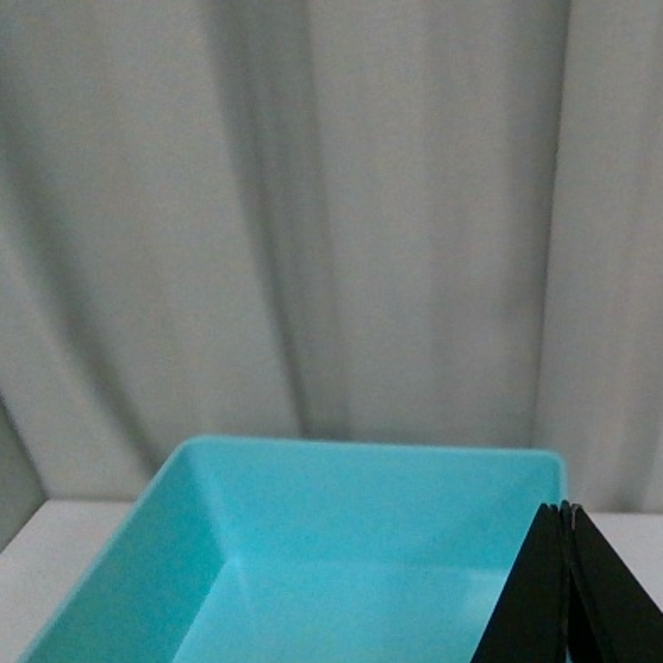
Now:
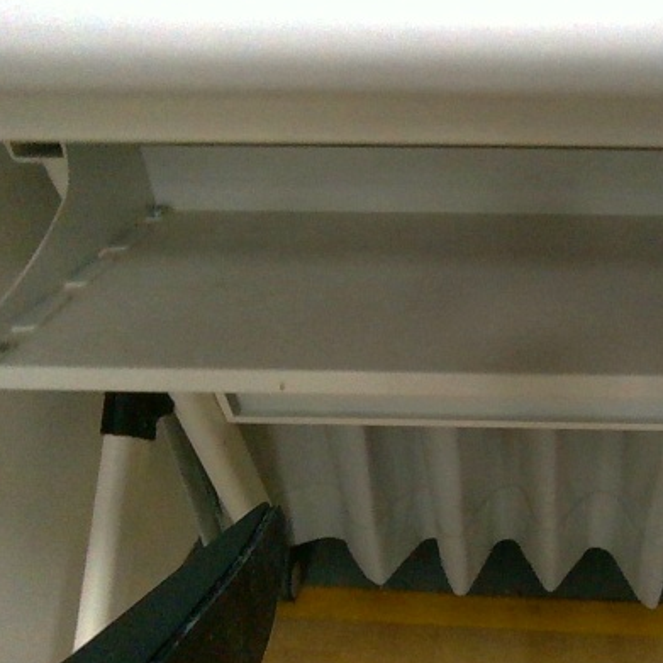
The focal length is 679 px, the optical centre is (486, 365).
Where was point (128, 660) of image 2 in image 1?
on the gripper
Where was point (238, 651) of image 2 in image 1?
on the gripper
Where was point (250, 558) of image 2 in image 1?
on the gripper
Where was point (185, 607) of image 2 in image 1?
on the gripper
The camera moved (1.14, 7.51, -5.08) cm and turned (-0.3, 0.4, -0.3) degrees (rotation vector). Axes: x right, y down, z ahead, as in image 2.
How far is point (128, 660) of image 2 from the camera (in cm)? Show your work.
Match in image 1: it moves with the camera, so can't triangulate
Estimated depth ≈ 6.8 cm
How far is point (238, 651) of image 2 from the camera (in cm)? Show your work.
Match in image 1: it moves with the camera, so can't triangulate
Estimated depth ≈ 8.5 cm
